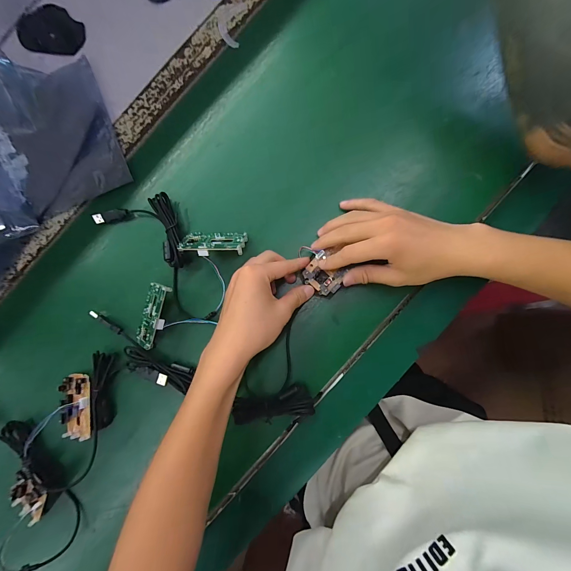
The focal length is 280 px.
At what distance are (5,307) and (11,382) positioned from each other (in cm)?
10.7

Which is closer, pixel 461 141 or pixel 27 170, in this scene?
pixel 461 141

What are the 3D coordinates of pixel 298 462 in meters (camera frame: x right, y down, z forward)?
(0.017, 0.216, 0.346)

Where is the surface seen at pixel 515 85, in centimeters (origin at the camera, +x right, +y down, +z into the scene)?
(22.7, -19.7, 27.4)

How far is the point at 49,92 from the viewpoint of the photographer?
42.1cm

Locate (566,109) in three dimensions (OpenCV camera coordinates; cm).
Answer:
(25.6, -16.0, 25.2)

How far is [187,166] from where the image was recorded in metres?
0.389

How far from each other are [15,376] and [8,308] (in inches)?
3.82

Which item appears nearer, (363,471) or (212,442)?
(212,442)

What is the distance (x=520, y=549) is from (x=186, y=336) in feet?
1.177

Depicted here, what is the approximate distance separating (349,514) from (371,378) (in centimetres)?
17.3

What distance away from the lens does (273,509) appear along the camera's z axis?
13.66 inches

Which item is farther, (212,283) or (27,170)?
(27,170)

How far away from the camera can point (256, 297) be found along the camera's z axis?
28.8 cm

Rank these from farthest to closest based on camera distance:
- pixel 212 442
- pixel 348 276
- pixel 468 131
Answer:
pixel 468 131 → pixel 348 276 → pixel 212 442

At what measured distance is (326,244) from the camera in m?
0.333

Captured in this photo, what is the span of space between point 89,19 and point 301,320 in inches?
22.00

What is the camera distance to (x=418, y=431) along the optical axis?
1.267 ft

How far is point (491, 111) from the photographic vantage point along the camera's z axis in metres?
0.338

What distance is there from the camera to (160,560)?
23.9 centimetres

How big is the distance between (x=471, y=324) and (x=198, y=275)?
109.2 cm

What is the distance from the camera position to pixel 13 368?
0.413 meters

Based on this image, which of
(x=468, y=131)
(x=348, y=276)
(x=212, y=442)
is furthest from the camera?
(x=468, y=131)
